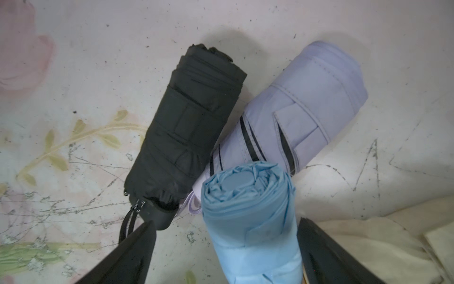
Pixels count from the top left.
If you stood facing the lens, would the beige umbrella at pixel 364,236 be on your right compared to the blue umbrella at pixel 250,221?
No.
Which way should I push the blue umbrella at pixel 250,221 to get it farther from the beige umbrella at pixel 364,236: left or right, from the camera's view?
Left.
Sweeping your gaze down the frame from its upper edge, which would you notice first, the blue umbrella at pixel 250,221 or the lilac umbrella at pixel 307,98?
The lilac umbrella.
